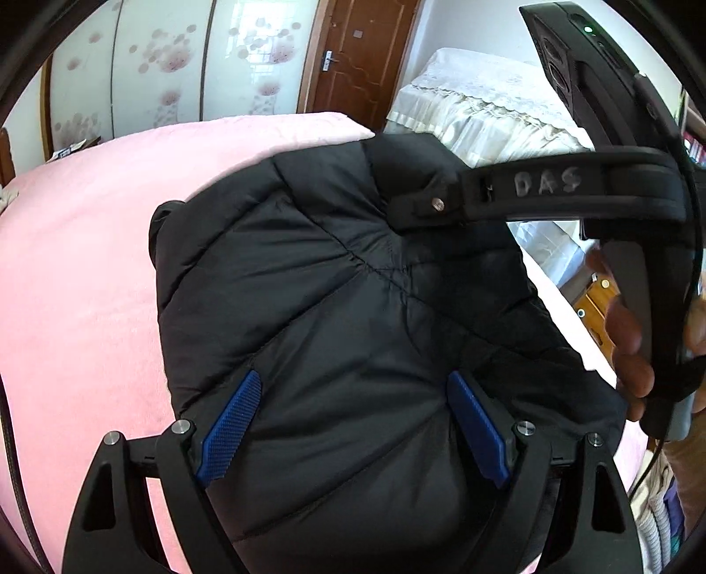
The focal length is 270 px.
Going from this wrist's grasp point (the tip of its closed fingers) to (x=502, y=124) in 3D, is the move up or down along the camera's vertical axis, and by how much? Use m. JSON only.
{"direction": "up", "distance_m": 0.758}

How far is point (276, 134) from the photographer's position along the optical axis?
0.688 m

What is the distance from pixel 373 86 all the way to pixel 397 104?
3.562 ft

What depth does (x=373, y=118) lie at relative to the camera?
7.713 ft

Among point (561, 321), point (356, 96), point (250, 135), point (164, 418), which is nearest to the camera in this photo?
point (164, 418)

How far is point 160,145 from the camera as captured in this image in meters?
0.575

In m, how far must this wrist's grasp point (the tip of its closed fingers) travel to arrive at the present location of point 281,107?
1.990

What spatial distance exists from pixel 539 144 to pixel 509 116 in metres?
0.229

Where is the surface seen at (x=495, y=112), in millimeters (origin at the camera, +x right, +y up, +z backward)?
(627, 814, -850)

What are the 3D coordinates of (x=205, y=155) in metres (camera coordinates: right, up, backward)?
(-0.350, 0.346, -0.516)

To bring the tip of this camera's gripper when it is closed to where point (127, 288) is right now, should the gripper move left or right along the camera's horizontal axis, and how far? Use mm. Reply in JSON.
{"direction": "left", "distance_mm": 243}

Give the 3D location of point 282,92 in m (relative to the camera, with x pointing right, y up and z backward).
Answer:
(-0.472, 1.407, -1.414)

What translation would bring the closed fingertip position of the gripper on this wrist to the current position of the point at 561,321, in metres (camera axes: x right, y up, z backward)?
(0.314, 0.003, -0.186)

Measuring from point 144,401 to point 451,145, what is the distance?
134.0 centimetres

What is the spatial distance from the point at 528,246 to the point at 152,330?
107.9 centimetres

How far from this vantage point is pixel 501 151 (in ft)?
2.736

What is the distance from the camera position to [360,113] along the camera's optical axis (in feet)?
7.443

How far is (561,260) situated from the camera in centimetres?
72.9

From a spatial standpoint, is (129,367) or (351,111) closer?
(129,367)

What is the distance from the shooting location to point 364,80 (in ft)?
6.531

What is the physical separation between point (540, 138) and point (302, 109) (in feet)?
5.234

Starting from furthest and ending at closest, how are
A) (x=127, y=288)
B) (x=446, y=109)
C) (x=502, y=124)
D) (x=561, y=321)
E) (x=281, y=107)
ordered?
(x=281, y=107)
(x=446, y=109)
(x=502, y=124)
(x=561, y=321)
(x=127, y=288)

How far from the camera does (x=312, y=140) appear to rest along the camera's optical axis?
2.223 ft

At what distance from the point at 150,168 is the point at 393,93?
2.665 metres

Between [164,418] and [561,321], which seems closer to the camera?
[164,418]

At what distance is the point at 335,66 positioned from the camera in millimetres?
1803

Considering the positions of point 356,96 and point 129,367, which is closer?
point 129,367
